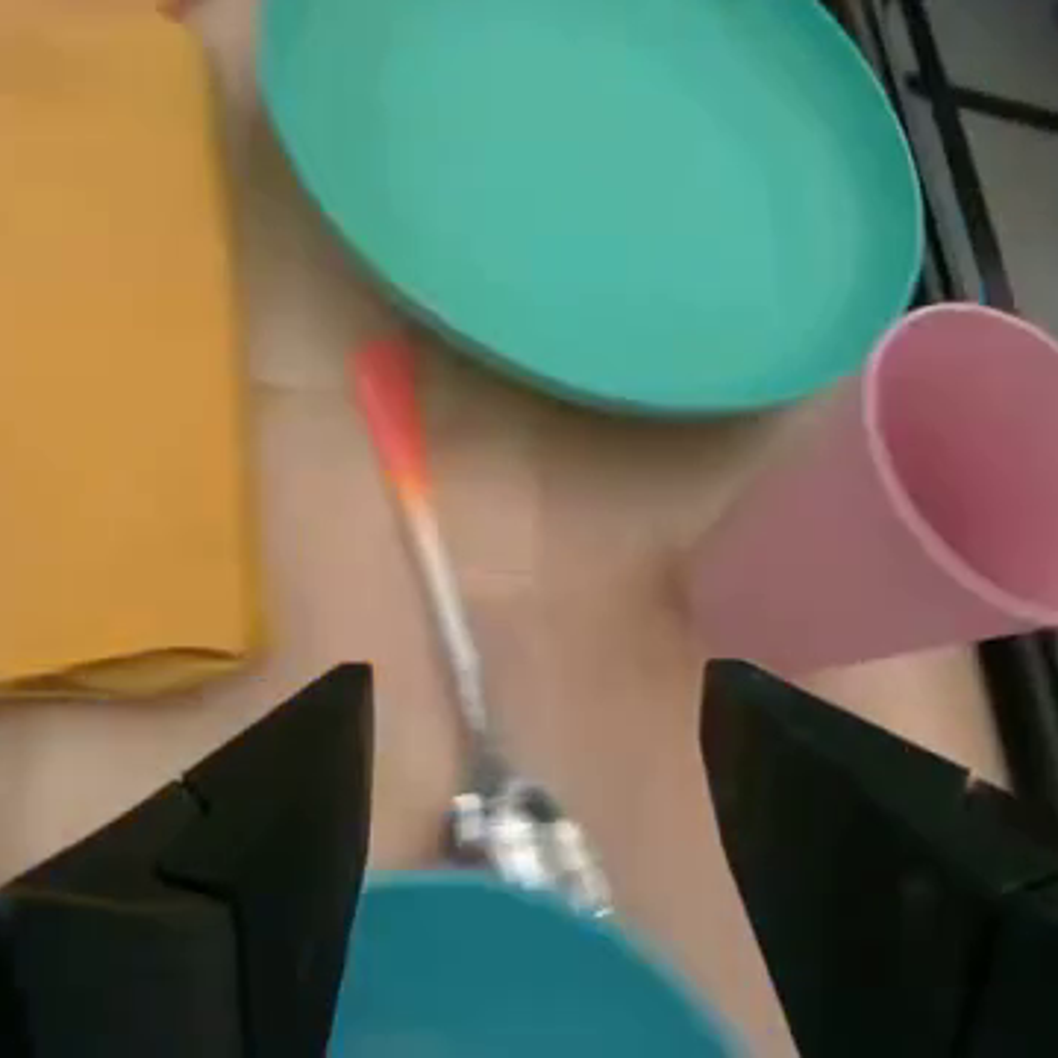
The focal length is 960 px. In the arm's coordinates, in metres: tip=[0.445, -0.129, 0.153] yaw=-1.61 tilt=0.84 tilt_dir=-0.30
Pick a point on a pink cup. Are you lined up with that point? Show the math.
Pink cup: at (865, 577)
Going straight down, the gripper lands at: (317, 849)
Error right in the image ≈ 0.113 m
Error up in the image ≈ 0.055 m
Image right, in the arm's axes = (cos(yaw), sin(yaw)) = (cos(-1.61), sin(-1.61)) = (-0.039, -0.999)
Image up, in the arm's axes = (-sin(yaw), cos(yaw)) = (0.999, -0.039)
Move = error right × image right + error up × image up = 0.113 × (-0.039, -0.999) + 0.055 × (0.999, -0.039) = (0.051, -0.115) m
Target = tip + move = (0.445, -0.129) + (0.051, -0.115) = (0.496, -0.244) m
Distance to move = √(0.051² + (-0.115)²) = 0.126 m
Lined up (within 0.02 m)? 0.126 ≥ 0.02, so no
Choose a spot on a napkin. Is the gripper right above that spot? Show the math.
Napkin: at (30, 562)
Going straight down, the gripper lands at: (317, 849)
Error right in the image ≈ -0.077 m
Error up in the image ≈ 0.061 m
Image right, in the arm's axes = (cos(yaw), sin(yaw)) = (cos(-1.61), sin(-1.61)) = (-0.039, -0.999)
Image up, in the arm's axes = (-sin(yaw), cos(yaw)) = (0.999, -0.039)
Move = error right × image right + error up × image up = -0.077 × (-0.039, -0.999) + 0.061 × (0.999, -0.039) = (0.064, 0.075) m
Target = tip + move = (0.445, -0.129) + (0.064, 0.075) = (0.509, -0.054) m
Distance to move = √(0.064² + 0.075²) = 0.099 m
Lined up (within 0.02 m)? 0.099 ≥ 0.02, so no
